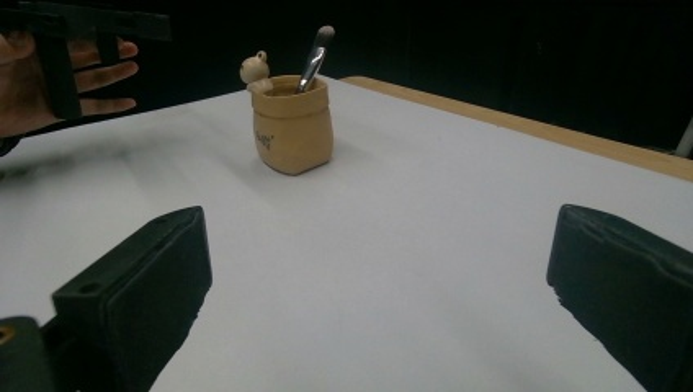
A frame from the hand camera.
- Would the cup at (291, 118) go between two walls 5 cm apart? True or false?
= False.
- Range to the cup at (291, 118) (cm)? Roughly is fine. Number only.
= 31
